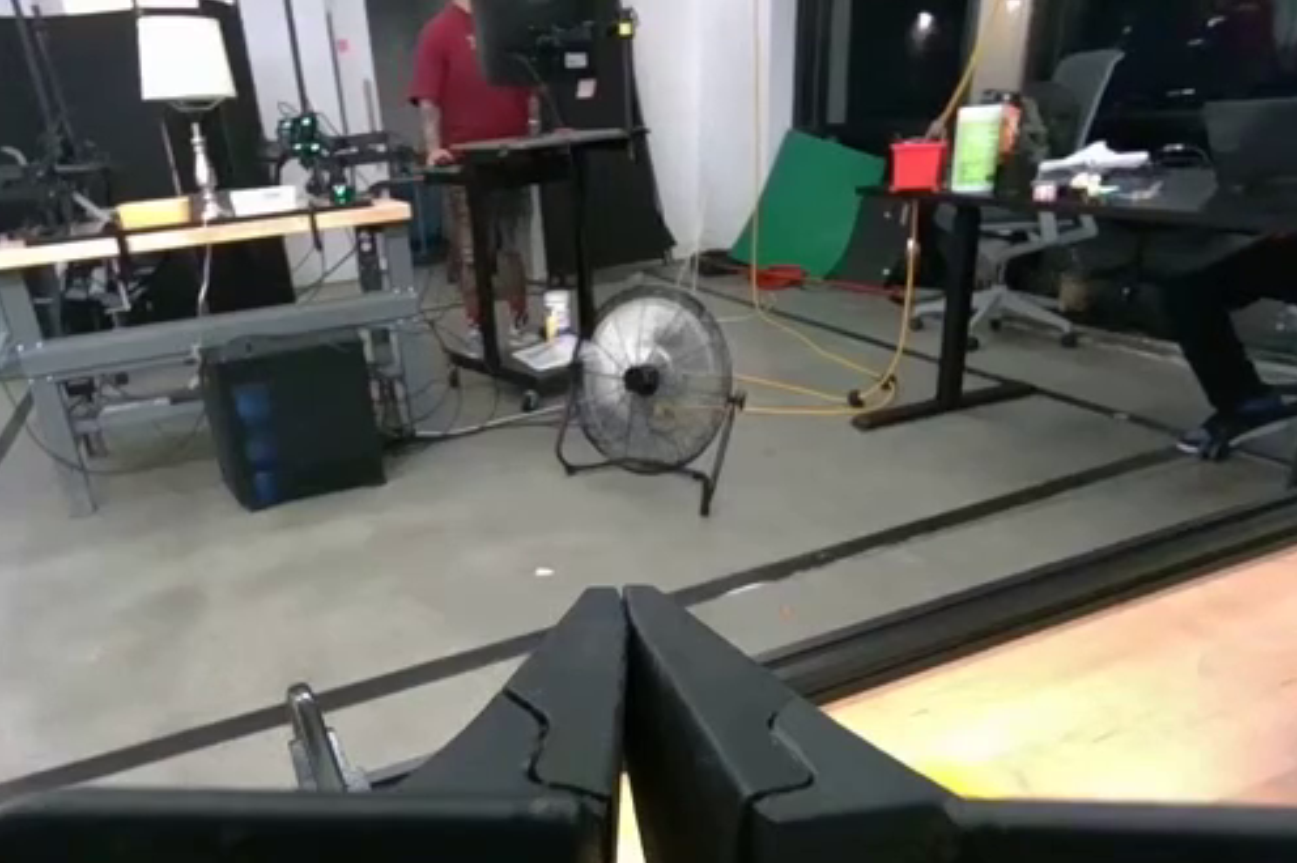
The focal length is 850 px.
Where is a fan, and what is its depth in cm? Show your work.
Pixel: (652, 401)
Opposite edges: (631, 470), (685, 293)
Apparent span = sqrt((685 - 631)**2 + (470 - 293)**2) = 185 px
Real span ~ 51.4 cm
Depth = focal length * real span / apparent span = 850 * 51.4 / 185 = 236.2 cm
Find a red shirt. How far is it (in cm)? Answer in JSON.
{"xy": [485, 111], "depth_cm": 308.9}
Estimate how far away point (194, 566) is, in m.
2.259
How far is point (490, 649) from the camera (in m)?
1.812
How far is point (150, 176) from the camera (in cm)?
309.5
